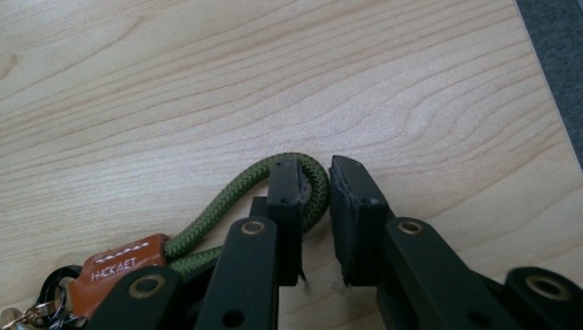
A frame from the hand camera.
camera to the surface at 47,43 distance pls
5.5 inches

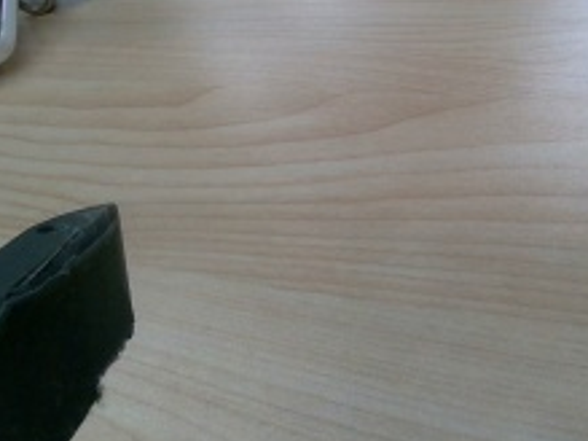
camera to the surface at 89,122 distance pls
9.3 inches

